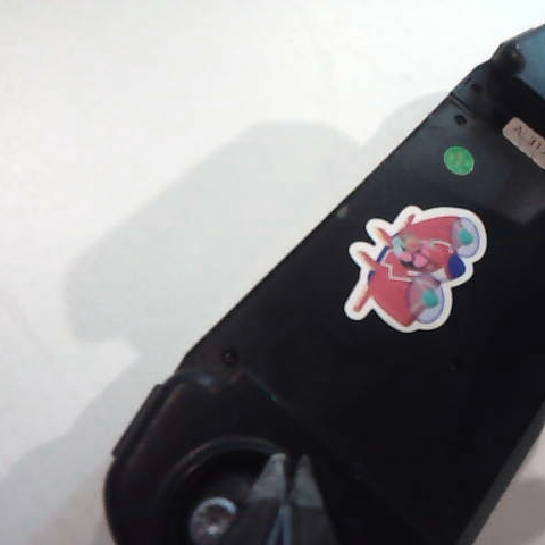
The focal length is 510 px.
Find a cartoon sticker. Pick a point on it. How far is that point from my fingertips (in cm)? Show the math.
Where the fingertips would meet: pixel (289, 480), depth ≈ 9.5 cm
Cartoon sticker: pixel (416, 267), depth ≈ 14.8 cm
Ahead = object depth - fingertip depth = 14.8 - 9.5 = 5.3 cm
Right of the fingertips ≈ 3.1 cm
Down from the fingertips ≈ -4.0 cm
Straight-line distance = sqrt(ahead^2 + right^2 + down^2) = sqrt(5.3^2 + 3.1^2 + (-4.0)^2) = 7.3 cm
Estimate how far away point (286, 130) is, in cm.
17.1
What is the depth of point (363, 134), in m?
0.181
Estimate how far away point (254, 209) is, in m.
0.162
